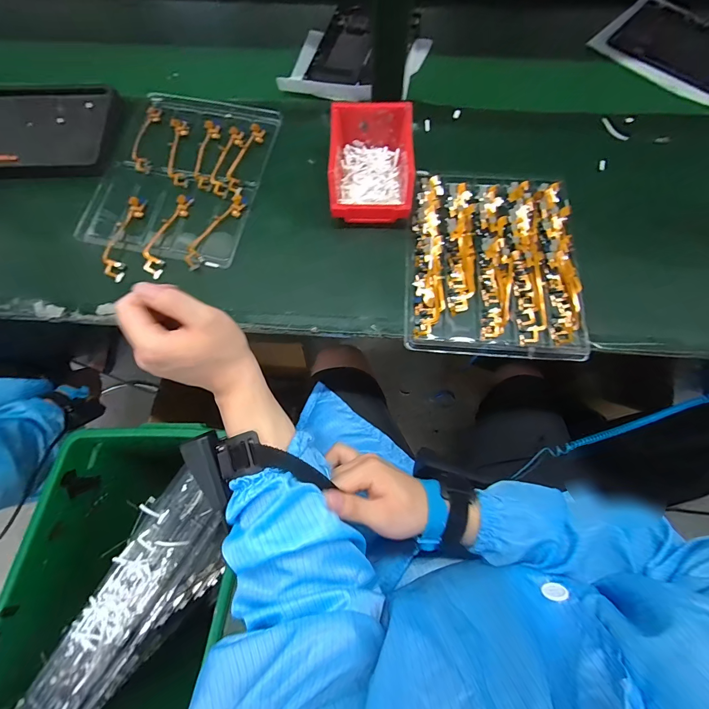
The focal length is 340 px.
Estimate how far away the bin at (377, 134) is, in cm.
46.6
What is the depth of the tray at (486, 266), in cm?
45.8
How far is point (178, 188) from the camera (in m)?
0.497
